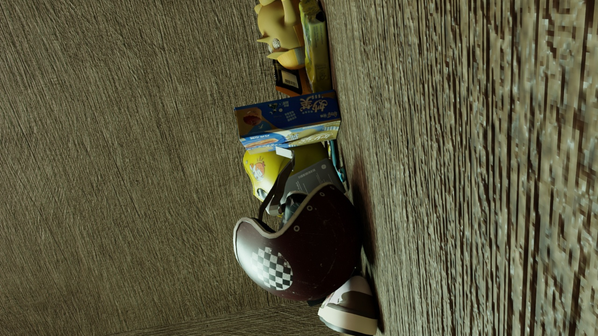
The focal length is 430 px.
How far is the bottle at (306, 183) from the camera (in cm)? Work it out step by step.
Edges: (266, 209), (343, 184)
Physical span ≈ 17.7 cm
Span in the image = √((343 − 266)² + (209 − 184)²) = 81 px
Distance from the camera = focal length × physical span ÷ span in the image = 430 × 17.7 ÷ 81 = 94.0 cm
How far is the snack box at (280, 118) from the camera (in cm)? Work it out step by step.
Edges: (238, 132), (339, 113)
Physical span ≈ 21.9 cm
Span in the image = √((339 − 238)² + (132 − 113)²) = 103 px
Distance from the camera = focal length × physical span ÷ span in the image = 430 × 21.9 ÷ 103 = 91.4 cm
